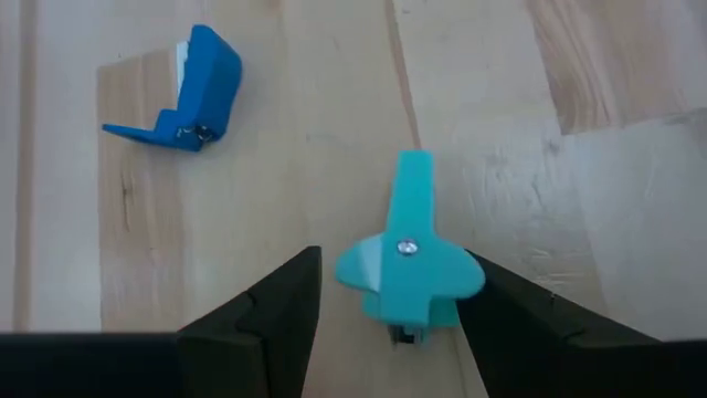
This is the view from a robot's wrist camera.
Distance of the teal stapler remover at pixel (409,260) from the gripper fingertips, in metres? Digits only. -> 0.045
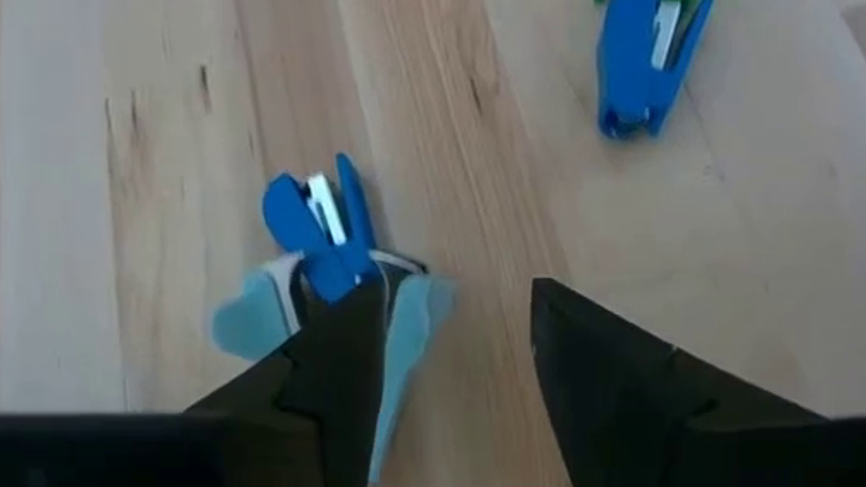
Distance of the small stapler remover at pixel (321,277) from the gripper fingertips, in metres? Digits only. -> 0.044
